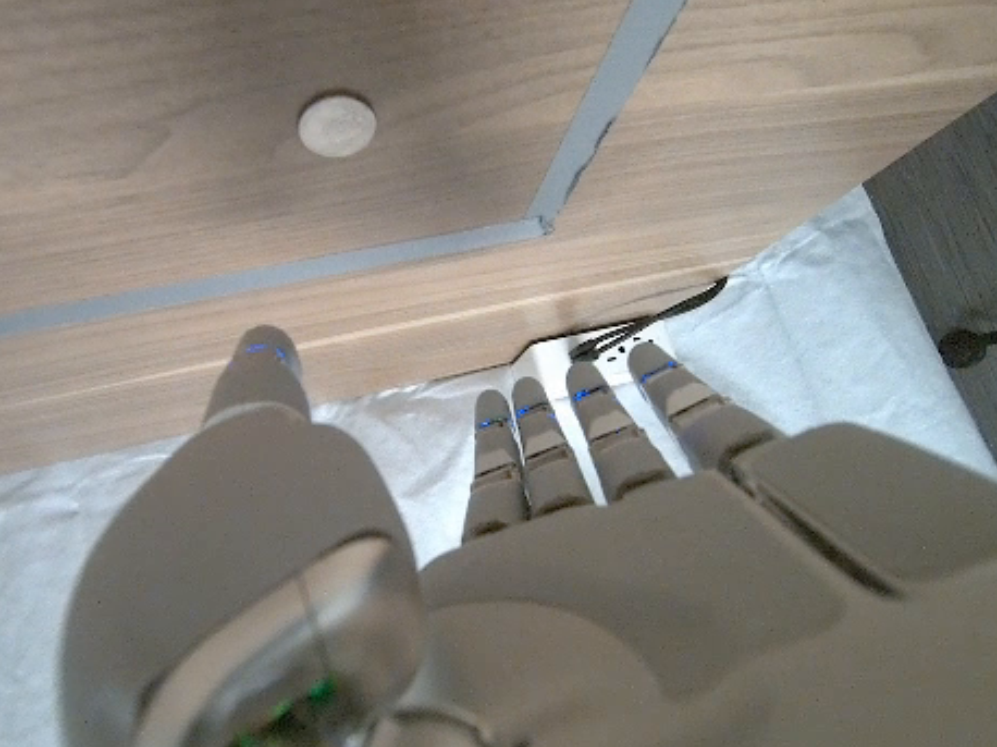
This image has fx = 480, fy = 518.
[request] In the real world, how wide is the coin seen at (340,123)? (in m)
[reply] 0.02
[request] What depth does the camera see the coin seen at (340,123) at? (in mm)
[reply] 147
